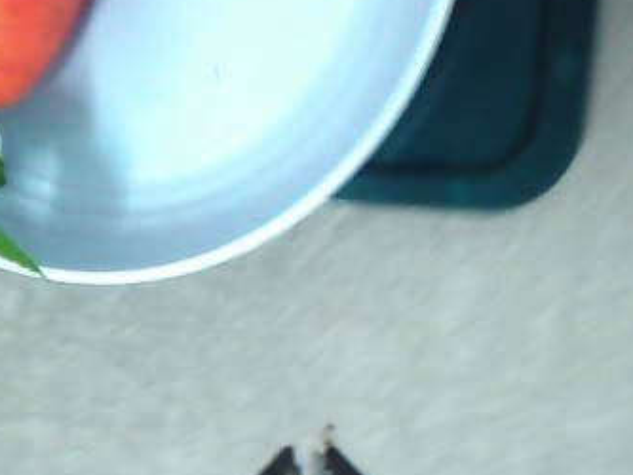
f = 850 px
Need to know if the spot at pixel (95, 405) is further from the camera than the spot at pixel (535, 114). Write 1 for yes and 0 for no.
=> 1
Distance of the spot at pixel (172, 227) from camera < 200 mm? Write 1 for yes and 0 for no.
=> 0
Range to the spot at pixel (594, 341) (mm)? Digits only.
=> 238
